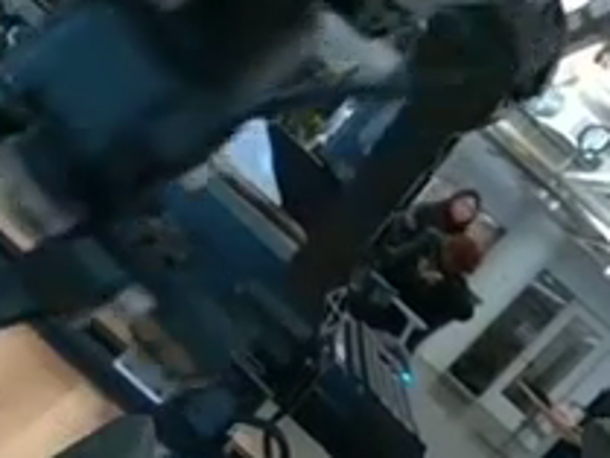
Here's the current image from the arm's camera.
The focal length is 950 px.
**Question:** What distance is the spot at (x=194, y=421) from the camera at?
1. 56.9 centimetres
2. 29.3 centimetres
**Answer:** 1.

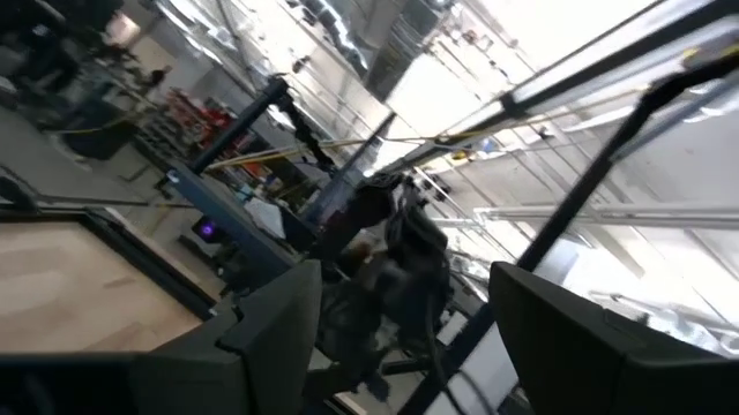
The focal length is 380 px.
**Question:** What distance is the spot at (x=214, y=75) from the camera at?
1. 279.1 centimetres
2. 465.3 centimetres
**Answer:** 1.

